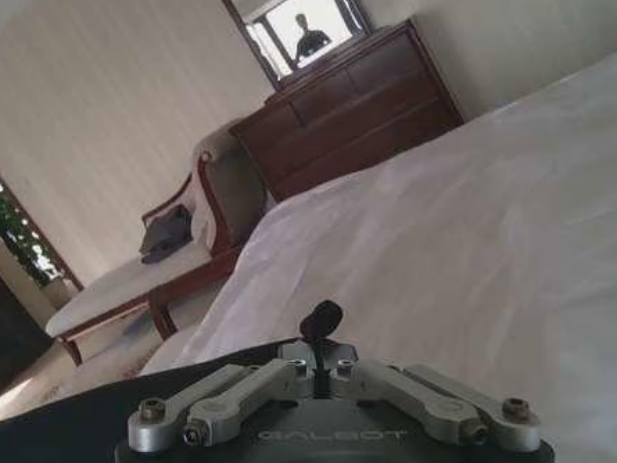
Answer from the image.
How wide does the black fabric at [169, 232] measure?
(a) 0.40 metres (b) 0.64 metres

a

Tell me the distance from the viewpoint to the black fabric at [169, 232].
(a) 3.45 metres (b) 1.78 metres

a

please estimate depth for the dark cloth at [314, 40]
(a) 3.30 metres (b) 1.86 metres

a

